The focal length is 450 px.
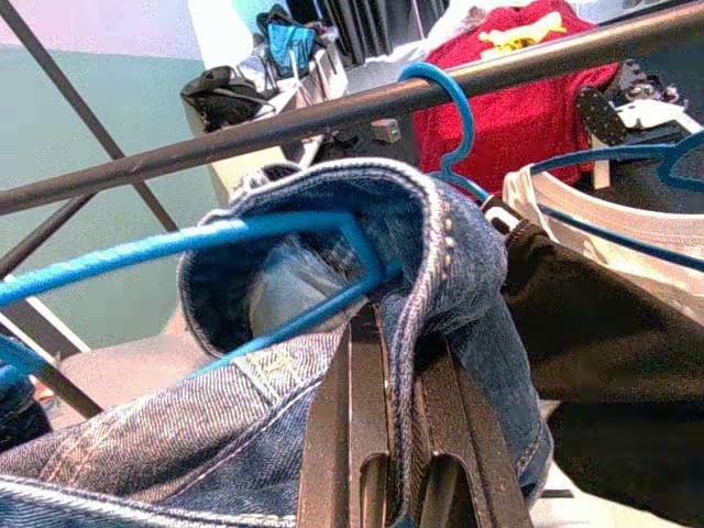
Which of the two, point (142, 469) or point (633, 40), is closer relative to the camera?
point (142, 469)

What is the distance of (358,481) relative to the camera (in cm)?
6.3

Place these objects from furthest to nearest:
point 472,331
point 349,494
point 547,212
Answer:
point 547,212
point 472,331
point 349,494

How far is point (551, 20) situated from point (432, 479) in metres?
1.62

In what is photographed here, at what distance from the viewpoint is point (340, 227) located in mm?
126

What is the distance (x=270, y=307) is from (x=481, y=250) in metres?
0.09

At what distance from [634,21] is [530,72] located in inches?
1.93

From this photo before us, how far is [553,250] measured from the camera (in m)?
0.27

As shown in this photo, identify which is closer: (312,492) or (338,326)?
(312,492)

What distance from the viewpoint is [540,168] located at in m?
0.38

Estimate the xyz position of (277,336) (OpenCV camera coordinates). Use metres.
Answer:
(-0.023, 0.024, 0.140)

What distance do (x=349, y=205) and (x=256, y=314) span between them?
0.06 meters

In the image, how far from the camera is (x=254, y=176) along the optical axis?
5.02 inches

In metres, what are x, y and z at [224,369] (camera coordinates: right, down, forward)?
(-0.033, 0.029, 0.117)

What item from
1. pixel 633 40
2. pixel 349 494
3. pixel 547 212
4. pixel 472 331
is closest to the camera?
pixel 349 494

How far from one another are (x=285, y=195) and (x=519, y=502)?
86mm

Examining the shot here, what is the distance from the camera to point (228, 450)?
10.4 centimetres

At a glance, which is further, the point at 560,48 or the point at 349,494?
the point at 560,48

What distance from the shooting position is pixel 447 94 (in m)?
0.23

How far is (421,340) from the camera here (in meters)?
0.09

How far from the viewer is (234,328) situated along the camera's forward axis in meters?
0.16

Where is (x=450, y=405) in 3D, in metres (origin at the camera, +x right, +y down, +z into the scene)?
(0.016, 0.024, 0.074)

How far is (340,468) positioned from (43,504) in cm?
8.2
